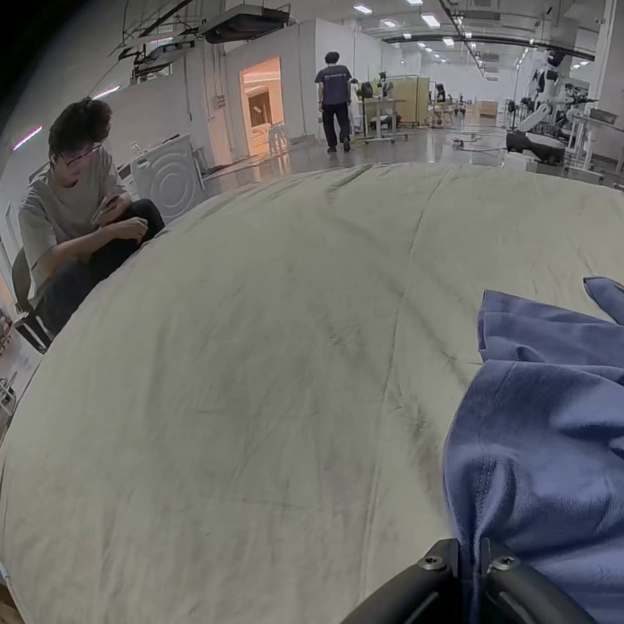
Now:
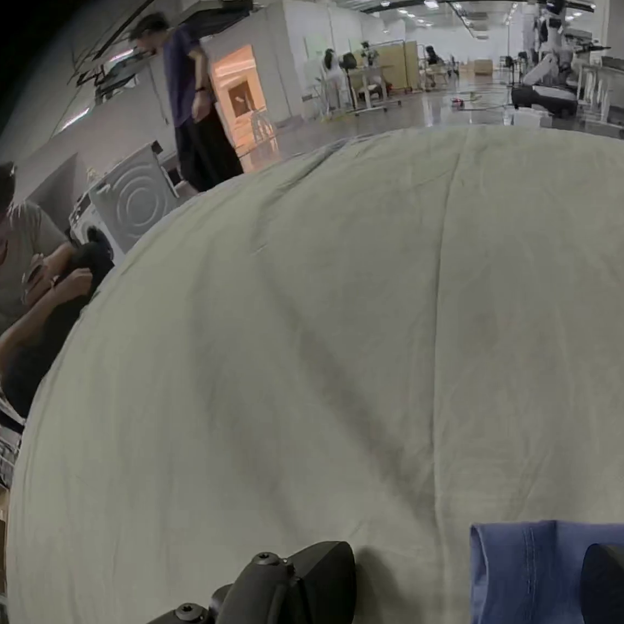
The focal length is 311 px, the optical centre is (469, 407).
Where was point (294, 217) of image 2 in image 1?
[355, 195]
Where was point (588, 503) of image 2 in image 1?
[492, 271]
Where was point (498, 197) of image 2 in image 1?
[472, 197]
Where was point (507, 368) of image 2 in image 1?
[465, 242]
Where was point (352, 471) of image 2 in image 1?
[399, 260]
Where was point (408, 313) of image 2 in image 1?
[425, 228]
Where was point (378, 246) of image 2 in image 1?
[409, 209]
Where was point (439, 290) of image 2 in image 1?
[439, 224]
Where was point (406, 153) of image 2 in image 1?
[421, 173]
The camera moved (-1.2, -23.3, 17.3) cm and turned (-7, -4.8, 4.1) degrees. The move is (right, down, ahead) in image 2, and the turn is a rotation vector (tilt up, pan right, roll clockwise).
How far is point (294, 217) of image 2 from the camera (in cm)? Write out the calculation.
Match in image 1: (355, 195)
Lens distortion: too large to triangulate
Depth ≈ 27.2 cm
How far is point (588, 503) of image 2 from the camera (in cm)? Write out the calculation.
Match in image 1: (492, 271)
Lens distortion: too large to triangulate
Depth ≈ 12.6 cm
